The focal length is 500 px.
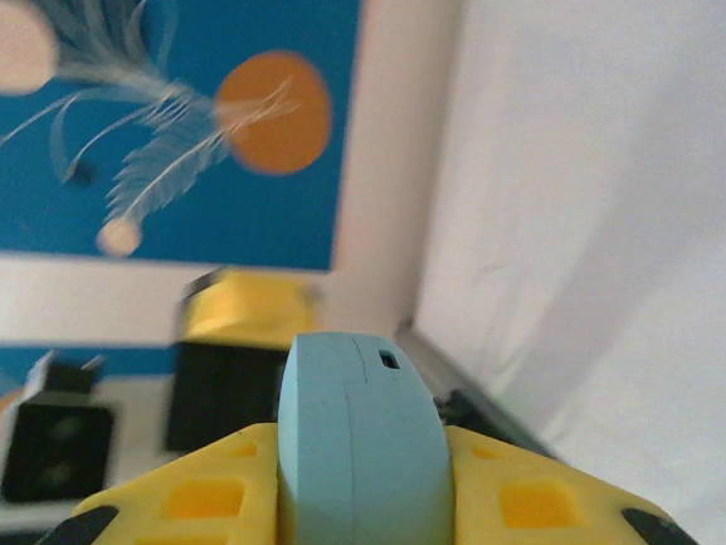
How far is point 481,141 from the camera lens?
620 mm

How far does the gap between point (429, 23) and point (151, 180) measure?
459mm

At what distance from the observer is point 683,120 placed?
0.357 m

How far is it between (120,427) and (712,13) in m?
0.450

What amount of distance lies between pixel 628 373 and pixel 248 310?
1.092 ft

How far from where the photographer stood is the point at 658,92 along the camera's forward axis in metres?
0.379

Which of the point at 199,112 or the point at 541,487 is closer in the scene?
the point at 541,487

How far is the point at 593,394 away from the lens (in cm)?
42.3

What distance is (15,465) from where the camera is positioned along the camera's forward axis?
18.6 centimetres

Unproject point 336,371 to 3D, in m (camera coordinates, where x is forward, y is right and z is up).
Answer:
(0.086, -0.005, -0.017)

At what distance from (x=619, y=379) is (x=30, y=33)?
73.9 centimetres

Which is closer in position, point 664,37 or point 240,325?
point 240,325

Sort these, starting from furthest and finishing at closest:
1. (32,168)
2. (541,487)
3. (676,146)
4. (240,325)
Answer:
(32,168) > (676,146) > (240,325) > (541,487)

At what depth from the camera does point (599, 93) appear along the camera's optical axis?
43.7 cm

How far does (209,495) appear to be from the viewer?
0.230 feet

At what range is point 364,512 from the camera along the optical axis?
0.068 meters

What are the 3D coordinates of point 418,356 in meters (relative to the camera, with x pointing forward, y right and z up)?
(0.754, 0.084, -0.128)

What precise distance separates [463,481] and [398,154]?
72.0 cm

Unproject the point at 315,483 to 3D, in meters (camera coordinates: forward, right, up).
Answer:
(0.069, -0.007, -0.030)

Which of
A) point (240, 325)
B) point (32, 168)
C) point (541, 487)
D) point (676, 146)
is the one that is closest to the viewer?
point (541, 487)

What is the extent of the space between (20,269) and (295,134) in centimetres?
41.3

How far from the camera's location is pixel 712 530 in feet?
1.044
